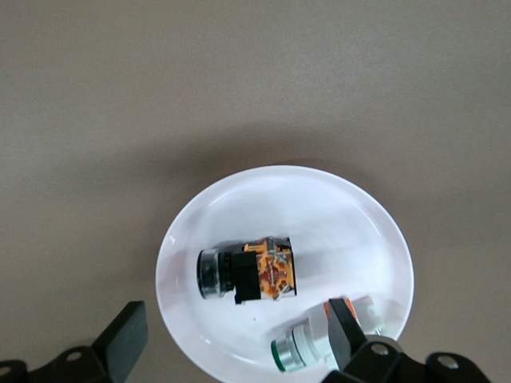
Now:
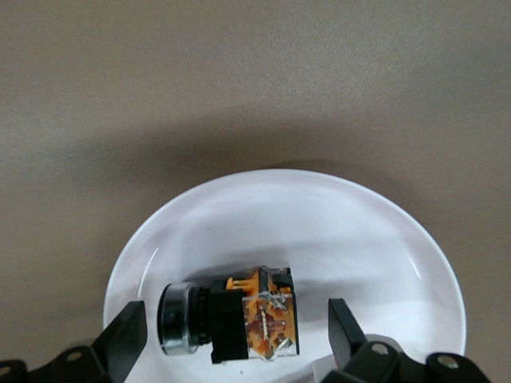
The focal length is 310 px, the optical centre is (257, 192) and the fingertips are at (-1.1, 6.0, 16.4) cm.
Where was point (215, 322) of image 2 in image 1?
[237, 273]
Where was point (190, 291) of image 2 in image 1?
[218, 254]
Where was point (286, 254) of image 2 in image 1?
[286, 226]
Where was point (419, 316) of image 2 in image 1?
[384, 272]
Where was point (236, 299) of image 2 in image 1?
[251, 258]
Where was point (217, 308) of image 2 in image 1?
[238, 263]
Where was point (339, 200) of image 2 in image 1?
[324, 187]
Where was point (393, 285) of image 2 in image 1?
[364, 249]
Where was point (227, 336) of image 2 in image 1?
[245, 282]
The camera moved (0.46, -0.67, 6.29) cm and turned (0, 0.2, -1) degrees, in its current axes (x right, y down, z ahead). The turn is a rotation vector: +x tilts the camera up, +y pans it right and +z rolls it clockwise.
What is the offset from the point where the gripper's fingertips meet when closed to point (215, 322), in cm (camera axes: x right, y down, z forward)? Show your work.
Match in image 1: (237, 273)
Lens distortion: small
Corrected for the turn = (237, 273) rotated by (0, -0.2, 1) degrees = (235, 273)
Parallax in y = 273 - 322 = -49 px
Pixels from centre = 273 - 192 = 81 px
Depth = (focal length * move down - pixels from centre * move ahead) / parallax = (310 * (-0.67) - 81 * 6.29) / (-49) = (-207.7 - 509.49) / (-49) = -717.19 / (-49) = 14.6 cm
Right of the camera = (x - centre x) * depth / focal length = (215 - 257) * 14.6 / 310 = -2.0 cm
Down from the camera = (y - centre y) * depth / focal length = (322 - 192) * 14.6 / 310 = 6.1 cm
Offset = (right, down, depth) - fingertips = (-2.0, 6.1, 14.6) - (-1.1, 6.0, 16.4) = (-0.9, 0.1, -1.8) cm
If I closed now, would that point be between the fingertips? yes
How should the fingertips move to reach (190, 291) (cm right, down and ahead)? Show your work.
Match in image 1: (218, 254)
Lens distortion: small
Corrected for the turn = (218, 254) rotated by (0, -0.2, 1) degrees = (216, 253)
Parallax in y = 253 - 291 = -38 px
Pixels from centre = 253 - 192 = 61 px
Depth = (focal length * move down - pixels from centre * move ahead) / parallax = (310 * (-0.67) - 61 * 6.29) / (-38) = (-207.7 - 383.69) / (-38) = -591.39 / (-38) = 15.6 cm
Right of the camera = (x - centre x) * depth / focal length = (190 - 257) * 15.6 / 310 = -3.4 cm
Down from the camera = (y - centre y) * depth / focal length = (291 - 192) * 15.6 / 310 = 5.0 cm
Offset = (right, down, depth) - fingertips = (-3.4, 5.0, 15.6) - (-1.1, 6.0, 16.4) = (-2.3, -1.0, -0.8) cm
If I closed now, would that point be between the fingertips? maybe
